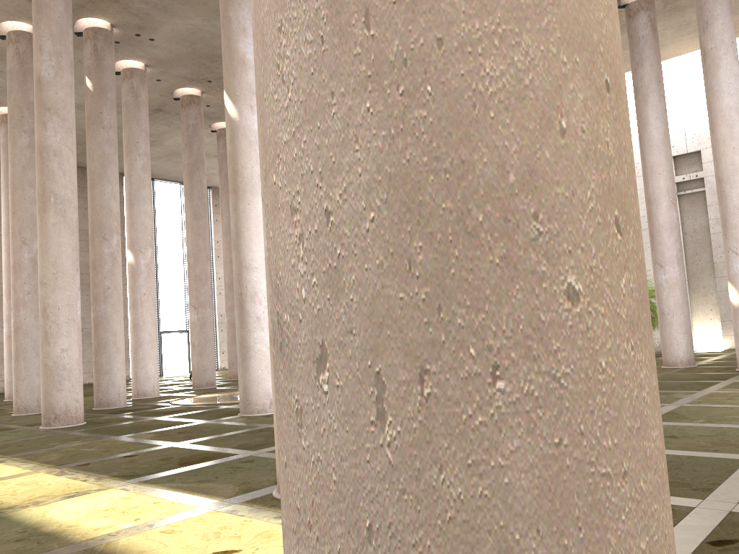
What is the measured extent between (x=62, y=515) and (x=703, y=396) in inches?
395

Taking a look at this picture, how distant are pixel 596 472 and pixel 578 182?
0.48 meters

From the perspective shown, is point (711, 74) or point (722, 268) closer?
point (711, 74)

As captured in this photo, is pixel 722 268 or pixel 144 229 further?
pixel 722 268

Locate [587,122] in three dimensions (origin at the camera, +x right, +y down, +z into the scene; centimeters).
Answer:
(38, -27, 111)

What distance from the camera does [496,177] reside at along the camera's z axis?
1.04m

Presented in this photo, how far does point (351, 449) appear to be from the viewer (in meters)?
1.07

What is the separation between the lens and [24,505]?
21.0 feet

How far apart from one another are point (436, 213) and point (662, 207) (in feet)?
60.1

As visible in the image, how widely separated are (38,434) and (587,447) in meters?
13.2

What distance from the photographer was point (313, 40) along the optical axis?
115cm

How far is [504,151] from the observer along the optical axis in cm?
104

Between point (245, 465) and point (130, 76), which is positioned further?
point (130, 76)

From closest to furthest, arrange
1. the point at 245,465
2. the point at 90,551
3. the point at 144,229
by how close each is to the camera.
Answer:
the point at 90,551 → the point at 245,465 → the point at 144,229

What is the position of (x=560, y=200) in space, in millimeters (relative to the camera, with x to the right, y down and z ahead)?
(316, -126, 1061)

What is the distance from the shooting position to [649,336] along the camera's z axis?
120 centimetres

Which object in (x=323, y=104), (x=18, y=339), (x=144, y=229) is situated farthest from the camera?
(x=144, y=229)

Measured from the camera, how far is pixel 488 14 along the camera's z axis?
1.06 meters

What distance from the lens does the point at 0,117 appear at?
23.3m

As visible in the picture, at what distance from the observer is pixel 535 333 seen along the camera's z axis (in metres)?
1.02

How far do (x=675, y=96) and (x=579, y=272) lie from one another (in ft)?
87.3

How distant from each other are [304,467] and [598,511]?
0.50 meters

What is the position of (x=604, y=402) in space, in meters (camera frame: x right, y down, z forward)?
(0.39, 0.21, 1.05)
